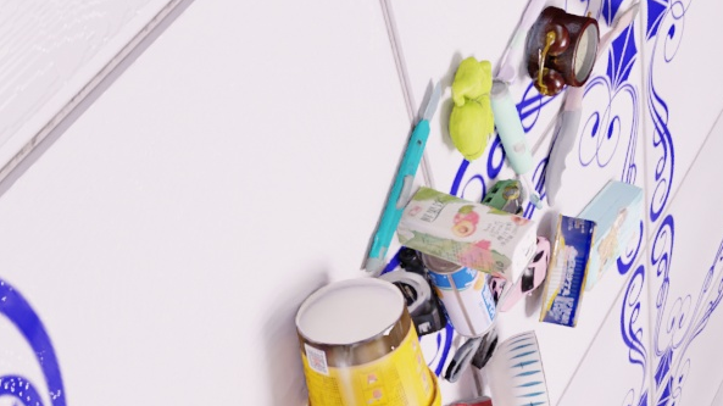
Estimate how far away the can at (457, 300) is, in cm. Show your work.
Edge pixels: (427, 253), (469, 338)
True size parallel to the image plane ≈ 9.7 cm
Size in pixels = √((469 − 427)² + (338 − 253)²) = 95 px
Focal length ≈ 1120 px
Depth = focal length × true size ÷ size in pixels = 1120 × 9.7 ÷ 95 = 114.4 cm
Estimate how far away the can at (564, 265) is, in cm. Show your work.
Edge pixels: (578, 217), (557, 324)
True size parallel to the image plane ≈ 13.7 cm
Size in pixels = √((578 − 557)² + (324 − 217)²) = 109 px
Depth = focal length × true size ÷ size in pixels = 1120 × 13.7 ÷ 109 = 140.8 cm
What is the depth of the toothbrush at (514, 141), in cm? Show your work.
Edge pixels: (494, 79), (531, 199)
True size parallel to the image plane ≈ 13.5 cm
Size in pixels = √((531 − 494)² + (199 − 79)²) = 126 px
Depth = focal length × true size ÷ size in pixels = 1120 × 13.5 ÷ 126 = 120.0 cm
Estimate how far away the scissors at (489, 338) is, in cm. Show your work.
Edge pixels: (453, 273), (453, 381)
True size parallel to the image plane ≈ 12.2 cm
Size in pixels = 381 − 273 = 108 px
Depth = focal length × true size ÷ size in pixels = 1120 × 12.2 ÷ 108 = 126.5 cm
